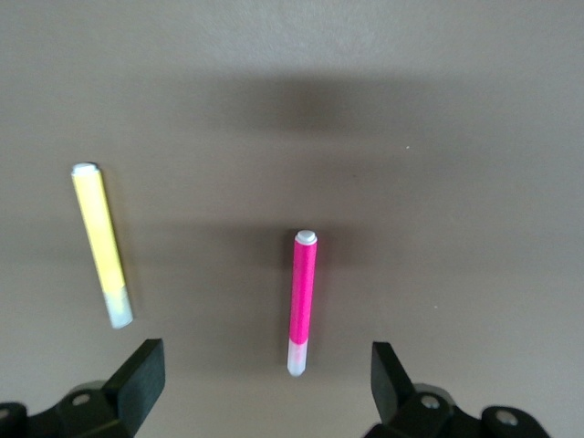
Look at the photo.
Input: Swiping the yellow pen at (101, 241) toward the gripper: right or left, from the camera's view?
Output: Right.
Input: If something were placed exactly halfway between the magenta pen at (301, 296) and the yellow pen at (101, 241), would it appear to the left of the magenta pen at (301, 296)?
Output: Yes.
